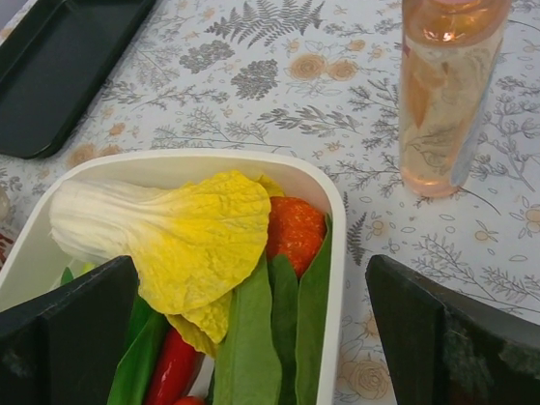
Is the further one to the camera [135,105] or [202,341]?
[135,105]

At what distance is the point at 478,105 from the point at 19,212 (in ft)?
1.588

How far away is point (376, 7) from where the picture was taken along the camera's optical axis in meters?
0.489

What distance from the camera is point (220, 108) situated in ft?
1.558

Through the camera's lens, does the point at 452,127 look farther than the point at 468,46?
Yes

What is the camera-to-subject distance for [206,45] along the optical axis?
0.540 m

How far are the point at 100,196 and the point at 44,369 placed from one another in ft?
0.845

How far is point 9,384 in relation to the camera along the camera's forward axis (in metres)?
0.071

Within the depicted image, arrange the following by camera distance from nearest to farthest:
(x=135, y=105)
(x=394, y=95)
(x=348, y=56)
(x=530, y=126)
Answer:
(x=530, y=126)
(x=394, y=95)
(x=348, y=56)
(x=135, y=105)

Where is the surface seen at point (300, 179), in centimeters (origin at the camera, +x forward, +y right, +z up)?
(30.9, 2.2, 1.7)

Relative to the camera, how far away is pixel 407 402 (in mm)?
113

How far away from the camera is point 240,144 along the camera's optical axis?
0.441 meters

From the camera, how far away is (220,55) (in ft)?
1.711

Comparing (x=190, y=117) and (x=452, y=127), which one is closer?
(x=452, y=127)

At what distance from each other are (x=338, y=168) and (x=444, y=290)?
0.292m

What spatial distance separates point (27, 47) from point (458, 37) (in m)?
0.680

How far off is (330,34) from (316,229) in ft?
0.946

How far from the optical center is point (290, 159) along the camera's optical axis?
1.025 ft

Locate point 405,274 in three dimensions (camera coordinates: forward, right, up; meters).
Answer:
(0.120, 0.038, -0.020)

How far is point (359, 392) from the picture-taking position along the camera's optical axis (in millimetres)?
295

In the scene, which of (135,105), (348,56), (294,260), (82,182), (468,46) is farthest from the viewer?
(135,105)

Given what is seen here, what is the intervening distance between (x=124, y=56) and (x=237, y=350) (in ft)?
1.550

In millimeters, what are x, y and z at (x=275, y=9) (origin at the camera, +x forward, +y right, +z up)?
(537, 7, 246)
